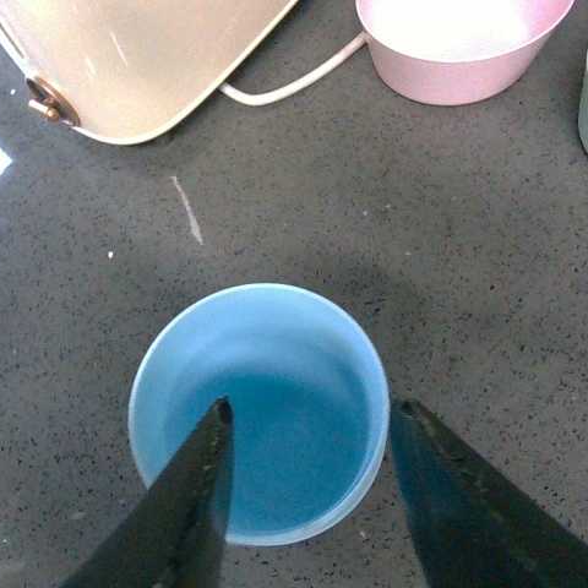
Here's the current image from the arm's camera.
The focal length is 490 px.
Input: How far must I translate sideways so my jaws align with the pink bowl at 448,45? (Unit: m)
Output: 0.114 right
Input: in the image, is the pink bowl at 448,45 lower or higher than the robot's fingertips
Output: higher
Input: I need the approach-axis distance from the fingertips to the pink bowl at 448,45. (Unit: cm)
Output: 27.1
